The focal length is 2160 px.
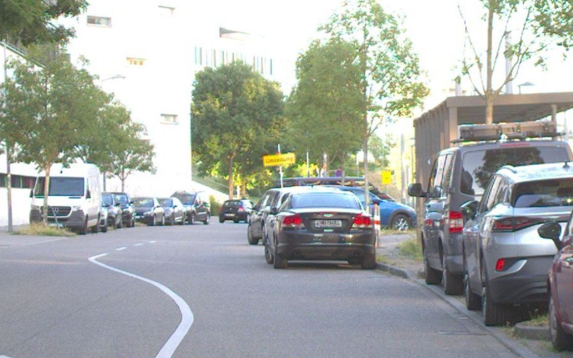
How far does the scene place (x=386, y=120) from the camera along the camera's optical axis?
6068 centimetres

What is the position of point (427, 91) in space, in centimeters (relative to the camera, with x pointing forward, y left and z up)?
(6004, -393, 242)

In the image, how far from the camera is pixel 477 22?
3367 centimetres

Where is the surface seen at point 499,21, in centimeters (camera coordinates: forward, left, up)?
(3260, -321, 237)

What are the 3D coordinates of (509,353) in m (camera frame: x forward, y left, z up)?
(18.92, -1.96, -1.53)

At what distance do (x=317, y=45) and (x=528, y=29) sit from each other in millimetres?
38552

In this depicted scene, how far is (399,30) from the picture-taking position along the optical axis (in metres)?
61.3

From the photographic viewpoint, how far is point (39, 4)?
33.1 m

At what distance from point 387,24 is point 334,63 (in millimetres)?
1958

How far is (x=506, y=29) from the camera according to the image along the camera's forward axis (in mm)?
33109

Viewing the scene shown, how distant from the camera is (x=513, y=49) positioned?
1306 inches

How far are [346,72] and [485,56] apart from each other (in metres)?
26.6

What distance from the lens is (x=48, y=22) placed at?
32850 millimetres

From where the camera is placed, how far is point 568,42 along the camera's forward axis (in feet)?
109

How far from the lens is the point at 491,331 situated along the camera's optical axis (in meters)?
21.5
